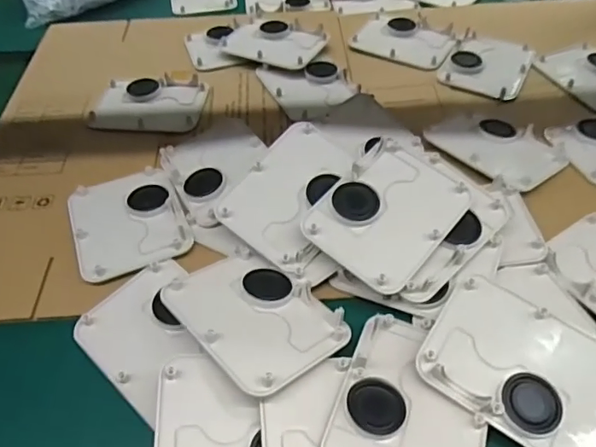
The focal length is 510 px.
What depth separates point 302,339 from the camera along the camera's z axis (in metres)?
0.37

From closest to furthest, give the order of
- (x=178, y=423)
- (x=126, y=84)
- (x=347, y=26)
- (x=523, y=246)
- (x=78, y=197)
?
1. (x=178, y=423)
2. (x=523, y=246)
3. (x=78, y=197)
4. (x=126, y=84)
5. (x=347, y=26)

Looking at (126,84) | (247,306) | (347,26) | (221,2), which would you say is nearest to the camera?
(247,306)

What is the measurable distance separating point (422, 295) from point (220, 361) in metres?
0.16

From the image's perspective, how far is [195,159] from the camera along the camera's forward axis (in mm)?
519

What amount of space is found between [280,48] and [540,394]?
49.6 centimetres

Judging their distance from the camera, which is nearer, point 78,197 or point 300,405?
point 300,405

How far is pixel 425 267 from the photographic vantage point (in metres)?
0.40

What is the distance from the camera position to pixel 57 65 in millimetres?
659

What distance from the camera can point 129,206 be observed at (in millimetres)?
483

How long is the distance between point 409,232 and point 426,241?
15 millimetres

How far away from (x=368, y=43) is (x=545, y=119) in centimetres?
24.5

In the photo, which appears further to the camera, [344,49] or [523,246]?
[344,49]

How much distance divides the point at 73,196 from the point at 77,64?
253 mm

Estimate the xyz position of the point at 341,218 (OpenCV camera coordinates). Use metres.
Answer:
(0.035, -0.004, 0.415)

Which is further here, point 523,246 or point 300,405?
point 523,246

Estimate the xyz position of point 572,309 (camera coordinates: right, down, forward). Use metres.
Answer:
(0.216, 0.068, 0.402)

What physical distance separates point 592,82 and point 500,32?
15.0 centimetres

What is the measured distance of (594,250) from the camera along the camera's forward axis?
442 mm

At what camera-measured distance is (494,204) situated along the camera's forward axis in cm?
43.2

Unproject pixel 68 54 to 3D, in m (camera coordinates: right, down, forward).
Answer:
(-0.302, -0.223, 0.672)

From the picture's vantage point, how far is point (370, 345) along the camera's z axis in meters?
0.38

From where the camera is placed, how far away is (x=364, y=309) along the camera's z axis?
409 mm
